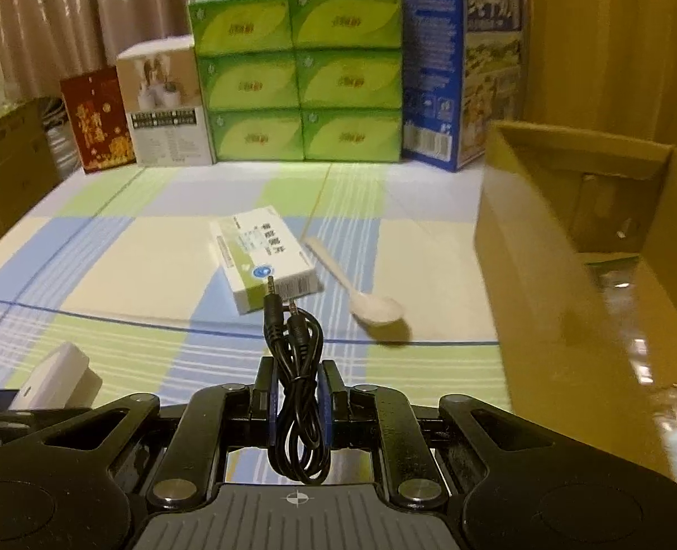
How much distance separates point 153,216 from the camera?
0.47 m

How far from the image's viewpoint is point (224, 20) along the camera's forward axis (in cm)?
43.8

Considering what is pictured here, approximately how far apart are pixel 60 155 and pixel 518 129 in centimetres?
149.0

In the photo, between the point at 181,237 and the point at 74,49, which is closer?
the point at 181,237

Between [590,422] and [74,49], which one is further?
[74,49]

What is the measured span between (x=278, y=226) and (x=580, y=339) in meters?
0.29

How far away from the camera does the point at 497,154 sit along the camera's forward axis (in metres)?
0.30

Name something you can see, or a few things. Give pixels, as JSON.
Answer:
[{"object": "audio cable", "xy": [295, 386]}]

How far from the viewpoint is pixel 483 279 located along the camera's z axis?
36.0cm

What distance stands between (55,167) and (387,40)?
1297mm

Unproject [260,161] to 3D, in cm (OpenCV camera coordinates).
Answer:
(-10.9, -16.2, 57.2)

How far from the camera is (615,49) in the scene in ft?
1.72

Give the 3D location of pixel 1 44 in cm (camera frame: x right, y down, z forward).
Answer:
(-144.0, -102.2, 117.5)

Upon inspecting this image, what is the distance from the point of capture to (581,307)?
160 millimetres

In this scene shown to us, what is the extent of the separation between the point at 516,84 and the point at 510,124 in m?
0.34

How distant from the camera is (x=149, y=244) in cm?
41.8

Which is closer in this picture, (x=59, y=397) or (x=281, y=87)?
(x=59, y=397)

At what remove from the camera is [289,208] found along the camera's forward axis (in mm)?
467
